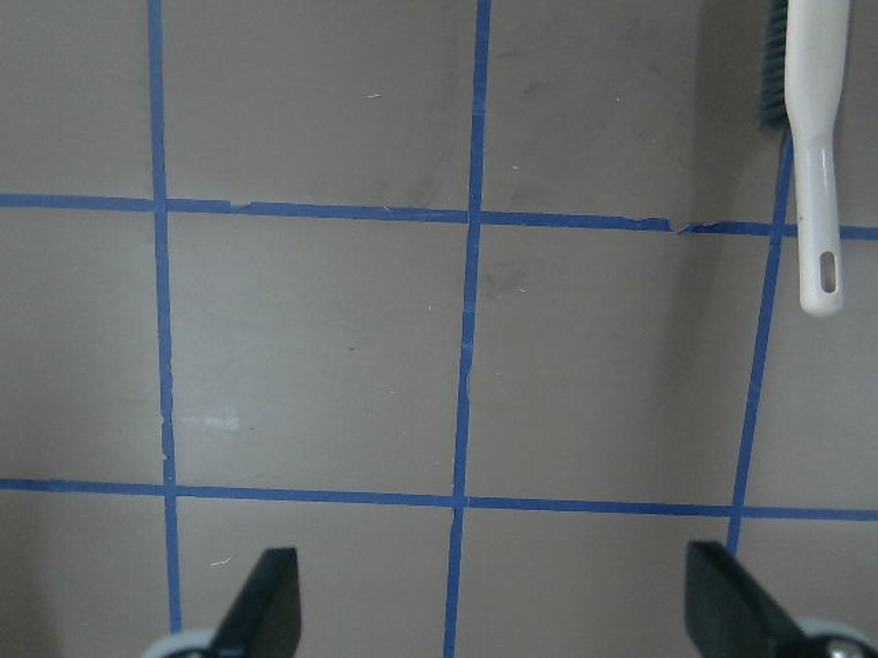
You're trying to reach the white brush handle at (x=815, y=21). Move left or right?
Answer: It's right for the white brush handle at (x=815, y=21).
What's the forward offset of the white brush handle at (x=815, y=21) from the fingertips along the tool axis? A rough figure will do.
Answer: The white brush handle at (x=815, y=21) is 28 cm ahead.
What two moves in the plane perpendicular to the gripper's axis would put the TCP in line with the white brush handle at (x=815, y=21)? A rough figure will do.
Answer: To line the gripper up with the white brush handle at (x=815, y=21) in its own frame, it should move 23 cm right and 23 cm up.
